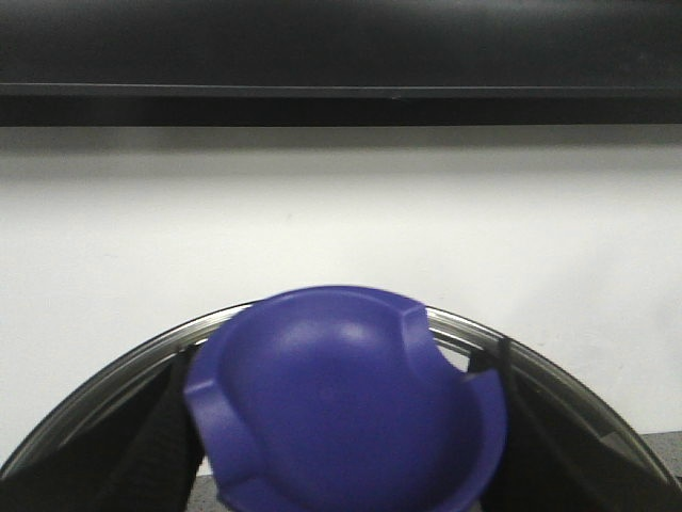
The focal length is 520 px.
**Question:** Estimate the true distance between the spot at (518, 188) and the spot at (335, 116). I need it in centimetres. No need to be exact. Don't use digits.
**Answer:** Seventeen centimetres

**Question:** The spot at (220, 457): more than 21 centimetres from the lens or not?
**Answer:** No

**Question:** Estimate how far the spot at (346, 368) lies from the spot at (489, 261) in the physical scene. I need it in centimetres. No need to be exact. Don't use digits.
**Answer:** Thirty-three centimetres

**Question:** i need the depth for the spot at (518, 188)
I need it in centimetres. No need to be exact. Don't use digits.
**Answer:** Forty centimetres

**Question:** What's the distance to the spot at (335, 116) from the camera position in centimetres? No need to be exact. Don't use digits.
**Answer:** Thirty centimetres

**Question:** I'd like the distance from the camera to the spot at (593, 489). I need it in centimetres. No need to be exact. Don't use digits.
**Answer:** Seven centimetres

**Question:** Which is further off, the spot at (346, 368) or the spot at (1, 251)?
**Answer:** The spot at (1, 251)

